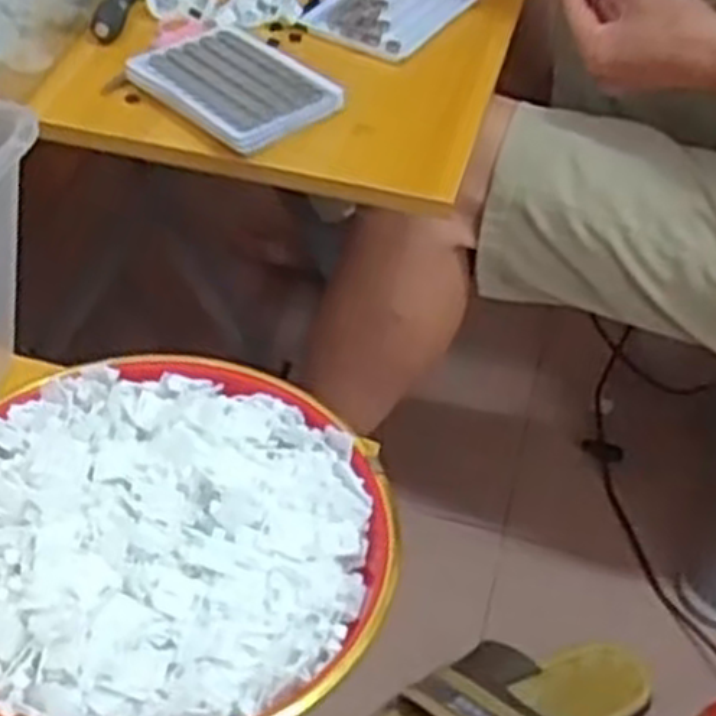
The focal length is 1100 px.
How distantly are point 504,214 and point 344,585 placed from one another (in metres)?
0.435

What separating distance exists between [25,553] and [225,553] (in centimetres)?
8.6

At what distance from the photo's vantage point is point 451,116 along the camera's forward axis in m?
0.818

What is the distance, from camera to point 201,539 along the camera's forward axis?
48.1cm

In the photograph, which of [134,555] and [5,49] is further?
[5,49]

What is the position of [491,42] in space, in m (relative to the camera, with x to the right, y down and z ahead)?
(0.104, -0.248, 0.897)

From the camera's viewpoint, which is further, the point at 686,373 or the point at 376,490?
the point at 686,373

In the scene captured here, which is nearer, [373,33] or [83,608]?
[83,608]

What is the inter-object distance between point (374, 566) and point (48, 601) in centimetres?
14.6

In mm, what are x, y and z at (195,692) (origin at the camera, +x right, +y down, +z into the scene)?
(-64, 133, 429)

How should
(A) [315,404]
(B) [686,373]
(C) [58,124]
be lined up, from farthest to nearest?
1. (B) [686,373]
2. (C) [58,124]
3. (A) [315,404]

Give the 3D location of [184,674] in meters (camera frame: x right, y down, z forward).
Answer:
(-0.070, 0.127, 0.434)

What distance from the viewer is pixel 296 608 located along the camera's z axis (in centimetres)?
46.3

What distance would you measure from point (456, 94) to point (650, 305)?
21.8 centimetres

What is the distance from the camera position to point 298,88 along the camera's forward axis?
0.769 m

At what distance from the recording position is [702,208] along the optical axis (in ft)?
2.645

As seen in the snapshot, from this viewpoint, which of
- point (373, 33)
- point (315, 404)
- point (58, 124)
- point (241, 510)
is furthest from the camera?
point (373, 33)

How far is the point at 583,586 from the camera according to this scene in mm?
1101

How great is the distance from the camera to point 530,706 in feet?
3.153

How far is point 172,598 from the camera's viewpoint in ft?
1.497

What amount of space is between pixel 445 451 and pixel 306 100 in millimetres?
528

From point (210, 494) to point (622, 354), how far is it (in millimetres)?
852

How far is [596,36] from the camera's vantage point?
0.770 metres
